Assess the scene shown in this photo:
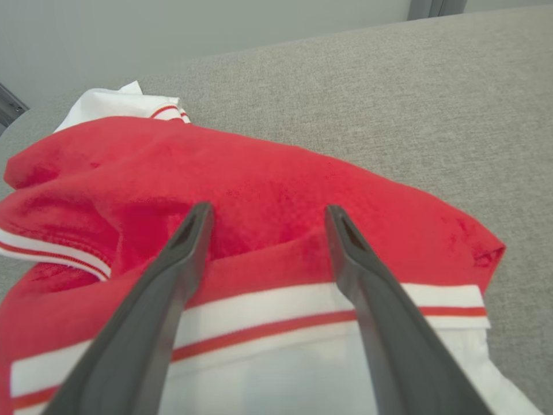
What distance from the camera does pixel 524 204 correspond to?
0.149 meters

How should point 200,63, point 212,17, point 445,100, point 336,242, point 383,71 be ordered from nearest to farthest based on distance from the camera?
point 336,242 < point 445,100 < point 383,71 < point 200,63 < point 212,17

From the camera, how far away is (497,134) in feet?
0.563

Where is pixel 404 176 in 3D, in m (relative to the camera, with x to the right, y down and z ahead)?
(0.074, -0.018, 0.166)

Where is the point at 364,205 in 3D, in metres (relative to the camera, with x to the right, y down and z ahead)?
(0.037, -0.001, 0.122)

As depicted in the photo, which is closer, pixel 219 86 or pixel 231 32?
pixel 219 86

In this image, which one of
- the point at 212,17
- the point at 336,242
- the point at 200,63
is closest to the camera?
the point at 336,242

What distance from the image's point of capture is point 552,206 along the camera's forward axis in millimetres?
147

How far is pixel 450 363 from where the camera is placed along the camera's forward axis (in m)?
0.057

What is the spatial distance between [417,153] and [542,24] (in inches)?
7.48

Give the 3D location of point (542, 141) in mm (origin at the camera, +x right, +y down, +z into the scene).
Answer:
(156, -39, 166)

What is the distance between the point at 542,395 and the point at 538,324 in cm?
2.8

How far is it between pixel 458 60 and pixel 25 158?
0.297 m

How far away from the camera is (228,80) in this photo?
0.778 feet

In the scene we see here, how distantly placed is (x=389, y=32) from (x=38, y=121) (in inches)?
13.13

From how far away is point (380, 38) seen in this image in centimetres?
24.3

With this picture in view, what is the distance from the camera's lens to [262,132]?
7.78 inches

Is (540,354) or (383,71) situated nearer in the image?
(540,354)

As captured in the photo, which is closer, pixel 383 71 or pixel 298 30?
pixel 383 71

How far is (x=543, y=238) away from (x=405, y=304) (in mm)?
124

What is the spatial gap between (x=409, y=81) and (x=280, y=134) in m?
0.103

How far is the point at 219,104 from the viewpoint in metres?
0.221

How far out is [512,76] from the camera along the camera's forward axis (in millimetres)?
195
